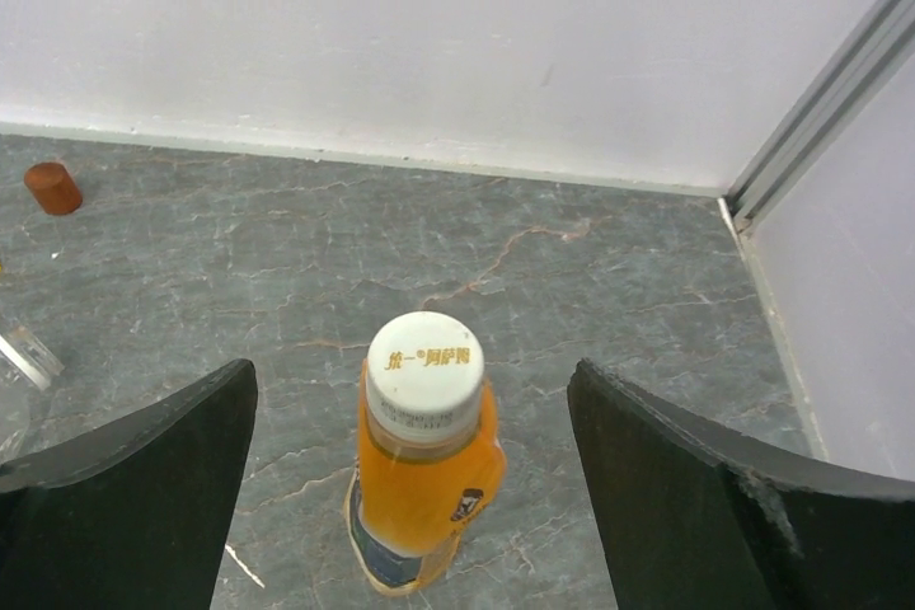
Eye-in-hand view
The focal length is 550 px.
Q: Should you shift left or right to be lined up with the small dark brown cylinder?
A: left
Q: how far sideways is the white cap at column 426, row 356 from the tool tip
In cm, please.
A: right: 0.4
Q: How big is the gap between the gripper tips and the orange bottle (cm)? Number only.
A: 2.2
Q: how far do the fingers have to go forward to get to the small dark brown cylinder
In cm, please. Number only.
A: 24.5
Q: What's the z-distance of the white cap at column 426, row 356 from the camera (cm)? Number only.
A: 13.5
